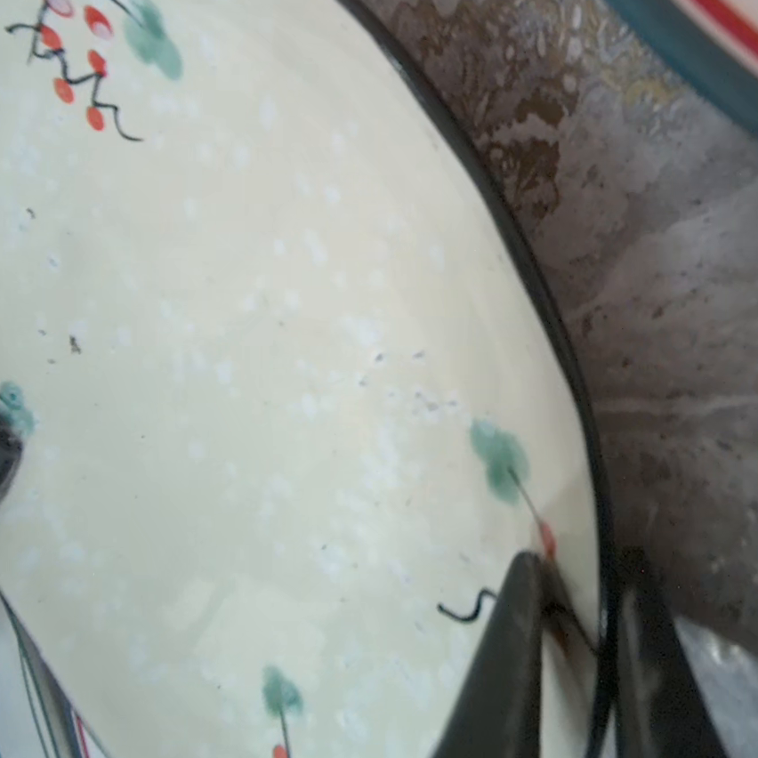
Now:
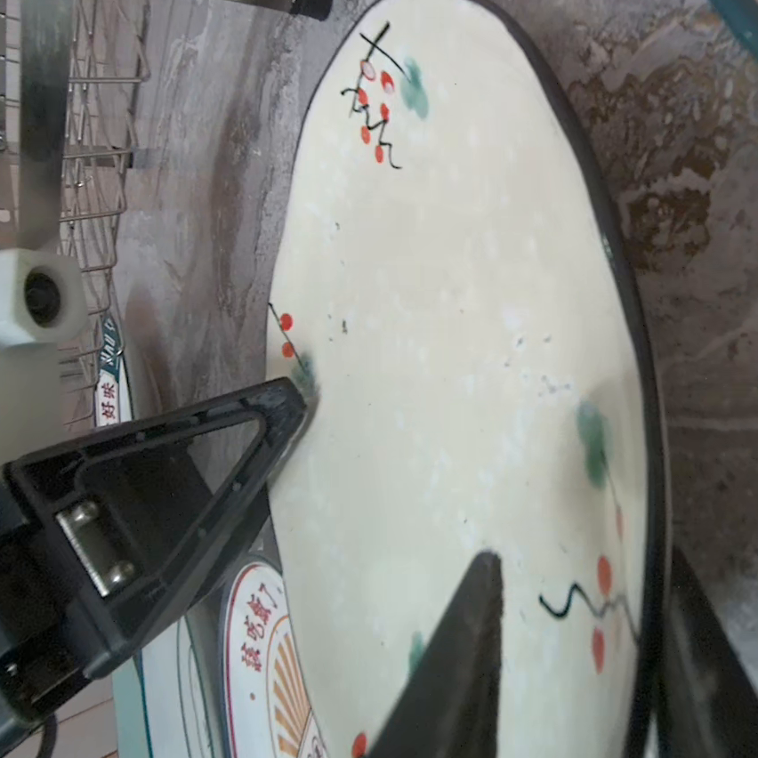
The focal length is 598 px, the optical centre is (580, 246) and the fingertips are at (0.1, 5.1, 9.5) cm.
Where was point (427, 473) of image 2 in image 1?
[255, 504]
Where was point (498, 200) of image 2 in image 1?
[321, 189]
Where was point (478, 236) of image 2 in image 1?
[293, 233]
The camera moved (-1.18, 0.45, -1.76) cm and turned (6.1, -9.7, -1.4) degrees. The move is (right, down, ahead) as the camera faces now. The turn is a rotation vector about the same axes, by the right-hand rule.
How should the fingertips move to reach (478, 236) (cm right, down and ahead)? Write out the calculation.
Match in image 1: (293, 233)
Lens distortion: small
Without the rotation = (293, 233) rotated by (-6.1, 9.7, 1.4) degrees = (408, 290)
Disparity in x = 408 − 478 = -70 px
Pixels from centre = 408 − 580 = -172 px
Depth = (focal length × move right − pixels from centre × move ahead) ÷ disparity = (598 × (-1.18) − (-172) × (-1.76)) ÷ (-70) = (-705.64 − 302.72) ÷ (-70) = -1008.36 ÷ (-70) = 14.4 cm
Right of the camera = (x − centre x) × depth ÷ focal length = (478 − 580) × 14.4 ÷ 598 = -2.5 cm
Down from the camera = (y − centre y) × depth ÷ focal length = (236 − 246) × 14.4 ÷ 598 = -0.2 cm
Offset = (right, down, depth) − fingertips = (-2.5, -0.2, 14.4) − (0.1, 5.1, 9.5) = (-2.6, -5.3, 4.9) cm
Between the fingers? no
